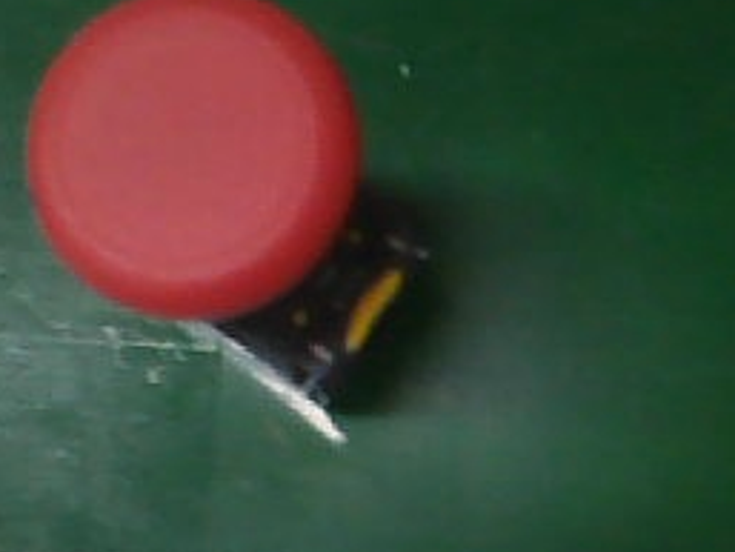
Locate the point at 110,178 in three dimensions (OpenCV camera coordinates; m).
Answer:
(-0.029, -0.011, 0.162)

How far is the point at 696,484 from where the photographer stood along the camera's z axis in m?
0.218

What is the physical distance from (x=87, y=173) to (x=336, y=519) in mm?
83

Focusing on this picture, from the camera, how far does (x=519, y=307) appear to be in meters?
0.227

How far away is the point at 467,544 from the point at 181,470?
4.8 centimetres

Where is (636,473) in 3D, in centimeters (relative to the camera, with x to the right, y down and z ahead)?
(4.2, 3.1, 21.9)

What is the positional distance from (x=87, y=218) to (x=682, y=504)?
0.107m

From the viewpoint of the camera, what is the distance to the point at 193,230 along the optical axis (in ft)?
0.523

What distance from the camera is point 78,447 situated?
23.0 centimetres

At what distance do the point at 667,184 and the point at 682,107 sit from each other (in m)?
0.013

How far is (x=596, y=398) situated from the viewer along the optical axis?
0.730 ft

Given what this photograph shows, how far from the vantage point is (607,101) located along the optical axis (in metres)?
0.233

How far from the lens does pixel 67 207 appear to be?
0.531ft

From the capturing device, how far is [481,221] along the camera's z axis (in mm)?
231

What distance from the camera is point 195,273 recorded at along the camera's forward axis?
0.159 meters

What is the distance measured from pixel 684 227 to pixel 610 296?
1.6 cm

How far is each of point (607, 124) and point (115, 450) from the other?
97 millimetres

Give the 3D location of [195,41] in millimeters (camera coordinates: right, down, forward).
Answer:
(-20, -27, 164)
